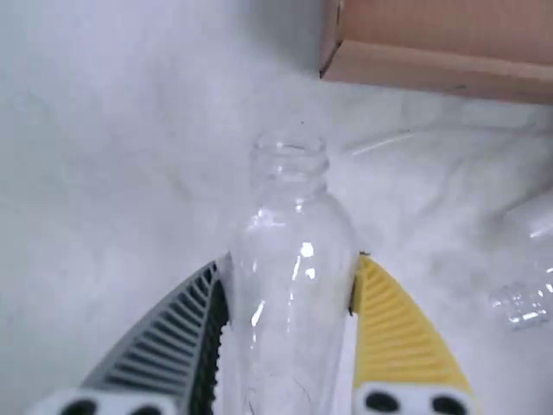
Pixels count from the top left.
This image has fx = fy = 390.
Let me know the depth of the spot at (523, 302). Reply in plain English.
Its depth is about 7.2 inches.
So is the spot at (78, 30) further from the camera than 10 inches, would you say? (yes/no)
no
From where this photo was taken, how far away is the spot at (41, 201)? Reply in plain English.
Around 7.0 inches.
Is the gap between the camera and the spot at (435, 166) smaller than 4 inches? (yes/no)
no
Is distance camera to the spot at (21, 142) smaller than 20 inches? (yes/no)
yes
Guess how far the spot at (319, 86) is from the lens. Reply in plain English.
It's 6.6 inches away.
